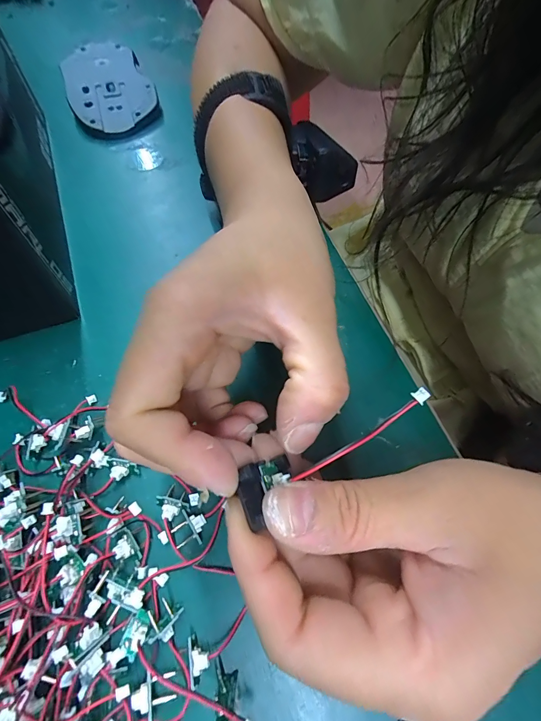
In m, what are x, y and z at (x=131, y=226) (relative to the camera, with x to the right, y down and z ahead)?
(-0.101, -0.098, 0.248)

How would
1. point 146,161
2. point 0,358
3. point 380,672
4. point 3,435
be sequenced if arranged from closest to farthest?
point 380,672
point 3,435
point 0,358
point 146,161

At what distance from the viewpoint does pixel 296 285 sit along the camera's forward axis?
116mm

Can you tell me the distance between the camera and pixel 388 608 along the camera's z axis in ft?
0.302

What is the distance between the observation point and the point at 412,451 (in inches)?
6.87

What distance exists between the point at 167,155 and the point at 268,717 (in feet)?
1.164

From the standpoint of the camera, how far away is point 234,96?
0.189 meters

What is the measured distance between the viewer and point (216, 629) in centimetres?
14.5

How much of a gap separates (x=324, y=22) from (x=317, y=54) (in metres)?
0.024

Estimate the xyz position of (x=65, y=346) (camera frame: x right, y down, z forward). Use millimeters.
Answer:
(-122, -8, 201)

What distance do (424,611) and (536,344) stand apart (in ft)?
0.449

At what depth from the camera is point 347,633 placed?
8.8 centimetres

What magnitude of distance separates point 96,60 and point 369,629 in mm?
452

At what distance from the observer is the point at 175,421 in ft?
0.333

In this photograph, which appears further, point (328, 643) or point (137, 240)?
point (137, 240)

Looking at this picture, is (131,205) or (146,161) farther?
(146,161)

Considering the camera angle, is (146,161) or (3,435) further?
(146,161)

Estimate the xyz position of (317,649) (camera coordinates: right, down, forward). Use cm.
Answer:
(1.2, 7.4, 8.7)

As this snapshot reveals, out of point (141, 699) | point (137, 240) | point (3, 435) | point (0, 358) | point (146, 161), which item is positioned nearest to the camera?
point (141, 699)

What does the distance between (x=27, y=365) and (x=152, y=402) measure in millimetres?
144

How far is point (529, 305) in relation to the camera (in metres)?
0.160

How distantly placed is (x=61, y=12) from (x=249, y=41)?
39.8cm

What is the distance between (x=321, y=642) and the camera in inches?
3.44
